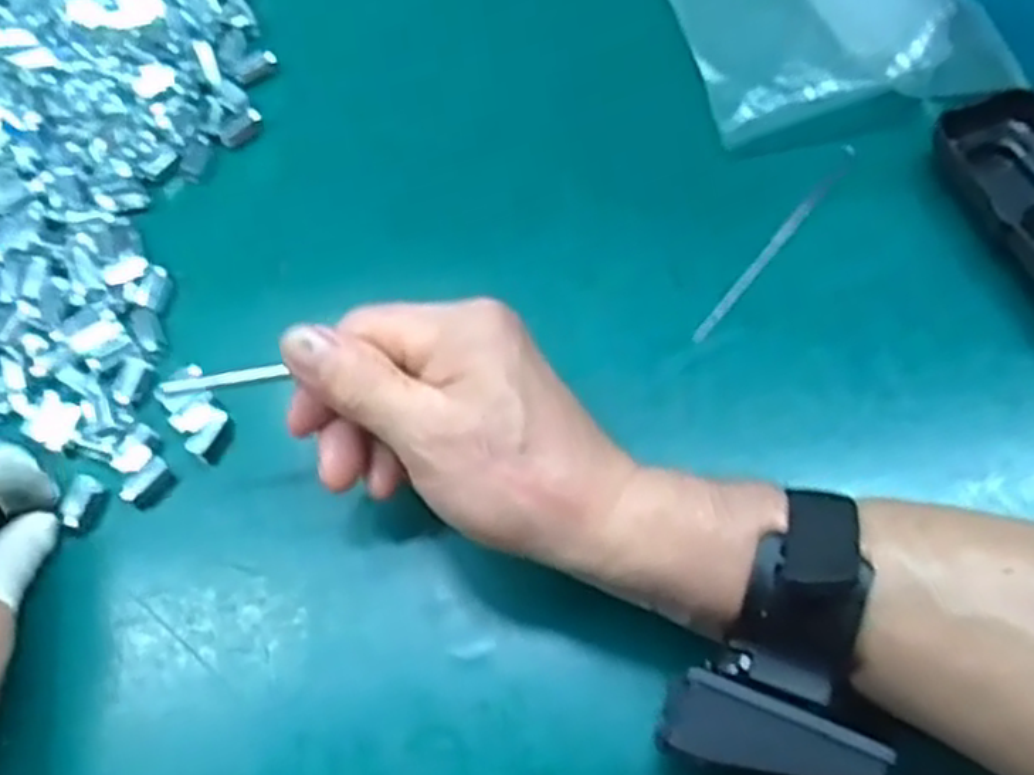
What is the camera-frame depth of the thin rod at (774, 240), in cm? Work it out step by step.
Edges: (855, 146), (696, 344)
Real span across the view ≈ 11.2 cm
Apparent span = sqrt((855 - 696)^2 + (344 - 146)^2) = 254 px
Focal length ≈ 990 px
Depth = focal length * real span / apparent span = 990 * 11.2 / 254 = 43.7 cm
